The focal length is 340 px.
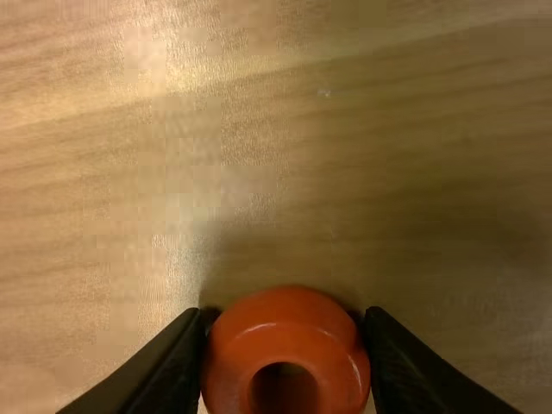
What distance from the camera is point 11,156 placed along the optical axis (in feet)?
0.302

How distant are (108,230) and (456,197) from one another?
3.81 inches

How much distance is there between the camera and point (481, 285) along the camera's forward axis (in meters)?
0.095

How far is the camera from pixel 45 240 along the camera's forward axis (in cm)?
9.6

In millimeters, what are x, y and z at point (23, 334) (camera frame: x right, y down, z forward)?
(-77, 39, 101)

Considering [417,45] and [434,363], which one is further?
[417,45]

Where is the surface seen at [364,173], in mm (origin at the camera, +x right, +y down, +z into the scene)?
(23, -8, 90)

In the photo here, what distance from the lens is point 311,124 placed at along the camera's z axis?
3.47 inches

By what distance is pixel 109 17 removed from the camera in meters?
0.085

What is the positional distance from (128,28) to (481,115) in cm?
9.4

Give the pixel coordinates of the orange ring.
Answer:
(232, 346)

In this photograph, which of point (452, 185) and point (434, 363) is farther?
point (452, 185)

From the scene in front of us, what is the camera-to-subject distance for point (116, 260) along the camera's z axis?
0.096 metres

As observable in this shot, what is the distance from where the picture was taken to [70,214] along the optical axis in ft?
0.310

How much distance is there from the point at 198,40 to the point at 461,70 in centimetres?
6.7

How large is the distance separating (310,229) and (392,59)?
0.049 meters

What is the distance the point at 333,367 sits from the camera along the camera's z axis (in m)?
0.077
